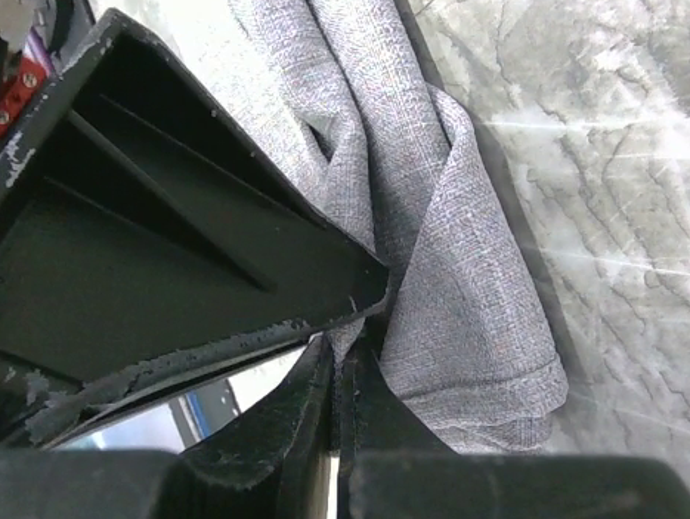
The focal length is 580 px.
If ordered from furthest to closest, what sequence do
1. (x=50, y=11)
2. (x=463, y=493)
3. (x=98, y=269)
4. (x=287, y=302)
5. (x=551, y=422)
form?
(x=50, y=11)
(x=551, y=422)
(x=287, y=302)
(x=98, y=269)
(x=463, y=493)

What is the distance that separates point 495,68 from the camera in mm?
131

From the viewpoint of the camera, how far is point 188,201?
0.111 meters

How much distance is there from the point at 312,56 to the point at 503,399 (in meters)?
0.098

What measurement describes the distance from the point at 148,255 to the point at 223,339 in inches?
0.78

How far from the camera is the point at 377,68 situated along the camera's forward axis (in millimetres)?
143

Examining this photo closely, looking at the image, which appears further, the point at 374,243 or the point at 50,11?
the point at 50,11

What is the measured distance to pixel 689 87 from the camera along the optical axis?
0.329 ft

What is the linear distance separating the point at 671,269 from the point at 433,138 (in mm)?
60

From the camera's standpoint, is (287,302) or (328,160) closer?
(287,302)

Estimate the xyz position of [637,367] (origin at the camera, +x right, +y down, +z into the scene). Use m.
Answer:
(0.063, 0.023, 0.123)

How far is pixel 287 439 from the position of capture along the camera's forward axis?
8.3cm

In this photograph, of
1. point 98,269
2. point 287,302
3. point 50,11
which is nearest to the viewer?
point 98,269

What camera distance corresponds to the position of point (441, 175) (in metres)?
0.140

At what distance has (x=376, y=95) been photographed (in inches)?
5.69

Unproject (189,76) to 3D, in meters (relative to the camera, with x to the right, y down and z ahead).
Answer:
(-0.028, -0.033, 0.106)

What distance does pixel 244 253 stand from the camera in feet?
0.376

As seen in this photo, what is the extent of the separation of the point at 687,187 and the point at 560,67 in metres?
0.035

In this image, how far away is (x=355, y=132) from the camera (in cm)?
14.8

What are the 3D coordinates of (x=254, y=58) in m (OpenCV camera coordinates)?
(-0.026, -0.059, 0.172)

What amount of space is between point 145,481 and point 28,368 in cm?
5.4

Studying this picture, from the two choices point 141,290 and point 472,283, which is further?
point 472,283
